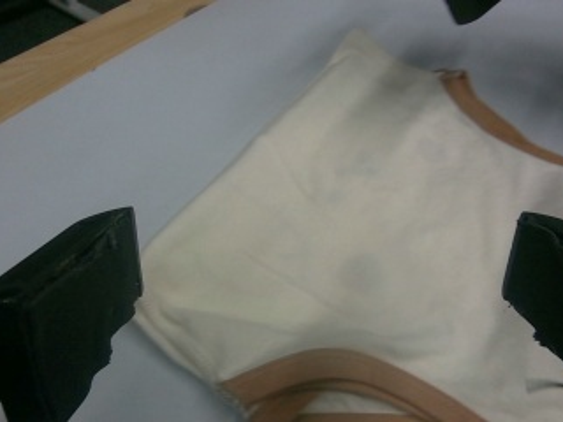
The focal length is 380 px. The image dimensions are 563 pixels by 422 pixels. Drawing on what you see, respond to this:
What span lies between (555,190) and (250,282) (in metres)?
0.20

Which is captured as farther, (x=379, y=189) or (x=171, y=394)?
(x=379, y=189)

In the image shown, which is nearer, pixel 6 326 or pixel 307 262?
pixel 6 326

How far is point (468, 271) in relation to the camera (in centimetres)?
20.2

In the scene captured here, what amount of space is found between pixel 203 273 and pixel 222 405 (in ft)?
0.21

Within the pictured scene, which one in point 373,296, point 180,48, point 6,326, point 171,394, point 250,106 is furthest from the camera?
point 180,48

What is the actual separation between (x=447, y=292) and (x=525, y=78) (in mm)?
233

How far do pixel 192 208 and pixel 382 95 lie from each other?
171 millimetres

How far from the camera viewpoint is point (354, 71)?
0.31m

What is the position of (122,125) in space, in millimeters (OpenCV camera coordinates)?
(-108, -58, 260)

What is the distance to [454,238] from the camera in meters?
0.21

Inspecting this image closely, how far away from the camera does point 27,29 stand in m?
1.51

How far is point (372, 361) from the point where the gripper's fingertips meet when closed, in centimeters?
8.8

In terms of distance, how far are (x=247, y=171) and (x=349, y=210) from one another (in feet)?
0.22

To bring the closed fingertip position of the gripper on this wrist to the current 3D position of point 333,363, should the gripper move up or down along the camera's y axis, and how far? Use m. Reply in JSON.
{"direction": "down", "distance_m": 0.060}

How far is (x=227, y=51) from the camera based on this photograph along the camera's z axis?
0.32 meters

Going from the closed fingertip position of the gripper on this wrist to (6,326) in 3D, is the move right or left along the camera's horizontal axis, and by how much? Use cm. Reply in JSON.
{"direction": "left", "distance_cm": 5.1}

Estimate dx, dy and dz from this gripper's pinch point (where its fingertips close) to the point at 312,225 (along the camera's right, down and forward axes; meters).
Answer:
(0.006, 0.001, 0.103)

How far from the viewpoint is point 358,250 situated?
0.21m

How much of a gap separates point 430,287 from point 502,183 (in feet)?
0.32

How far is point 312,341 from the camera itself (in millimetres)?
177

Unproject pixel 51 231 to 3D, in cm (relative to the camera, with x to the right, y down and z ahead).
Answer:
(-12.5, 1.1, 20.8)

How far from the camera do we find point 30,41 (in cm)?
146.6

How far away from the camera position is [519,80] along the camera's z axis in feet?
1.04

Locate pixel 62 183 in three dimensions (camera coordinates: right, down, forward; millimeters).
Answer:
(-130, -16, 227)

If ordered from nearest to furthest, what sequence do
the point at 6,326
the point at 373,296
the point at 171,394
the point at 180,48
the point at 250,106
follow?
the point at 6,326
the point at 171,394
the point at 373,296
the point at 250,106
the point at 180,48

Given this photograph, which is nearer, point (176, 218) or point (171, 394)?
point (171, 394)
